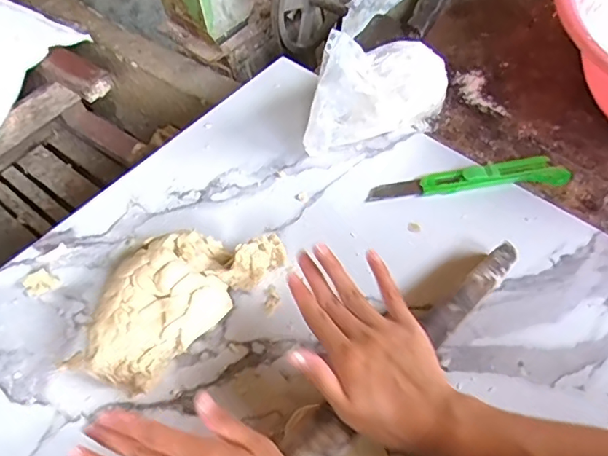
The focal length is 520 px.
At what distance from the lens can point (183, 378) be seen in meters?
0.434

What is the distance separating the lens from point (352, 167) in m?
0.543

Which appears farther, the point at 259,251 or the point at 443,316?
the point at 259,251

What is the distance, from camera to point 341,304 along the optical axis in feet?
1.289

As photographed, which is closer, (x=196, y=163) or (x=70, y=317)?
(x=70, y=317)

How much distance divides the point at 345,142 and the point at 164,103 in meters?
0.611

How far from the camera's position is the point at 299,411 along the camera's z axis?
1.335 feet

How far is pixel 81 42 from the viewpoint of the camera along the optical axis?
1.021 meters

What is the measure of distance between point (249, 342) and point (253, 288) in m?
0.050

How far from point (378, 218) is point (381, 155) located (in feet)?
0.280

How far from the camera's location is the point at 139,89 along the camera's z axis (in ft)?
3.545

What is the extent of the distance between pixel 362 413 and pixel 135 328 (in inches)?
7.51

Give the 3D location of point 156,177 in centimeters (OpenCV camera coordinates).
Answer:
(-15.4, -5.3, 55.6)

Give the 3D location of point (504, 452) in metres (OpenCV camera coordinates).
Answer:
(0.125, 0.140, 0.319)

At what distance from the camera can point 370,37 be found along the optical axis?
0.661 meters

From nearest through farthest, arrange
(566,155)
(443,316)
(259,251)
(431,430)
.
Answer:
(431,430) → (443,316) → (259,251) → (566,155)

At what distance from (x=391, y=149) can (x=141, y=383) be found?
326mm

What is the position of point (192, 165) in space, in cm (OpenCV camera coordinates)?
(-11.8, -6.6, 56.0)

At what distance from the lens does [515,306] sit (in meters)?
0.437

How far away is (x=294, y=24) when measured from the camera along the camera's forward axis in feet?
3.184

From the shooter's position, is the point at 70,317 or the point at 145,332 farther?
the point at 70,317

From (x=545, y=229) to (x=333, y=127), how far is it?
0.226 metres

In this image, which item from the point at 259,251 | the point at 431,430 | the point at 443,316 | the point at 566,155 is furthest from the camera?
the point at 566,155
